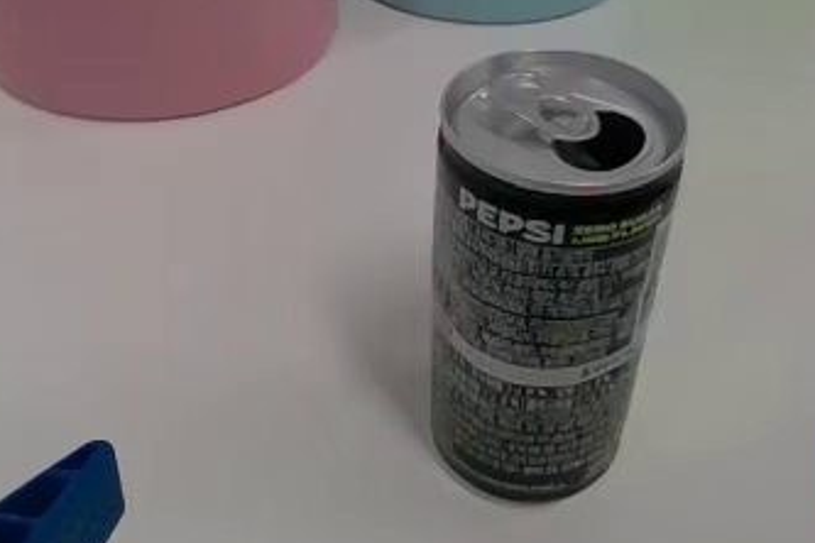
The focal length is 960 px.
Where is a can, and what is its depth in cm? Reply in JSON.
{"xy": [549, 306], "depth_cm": 19.9}
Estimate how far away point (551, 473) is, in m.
0.234
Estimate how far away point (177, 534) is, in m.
0.230
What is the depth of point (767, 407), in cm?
26.8
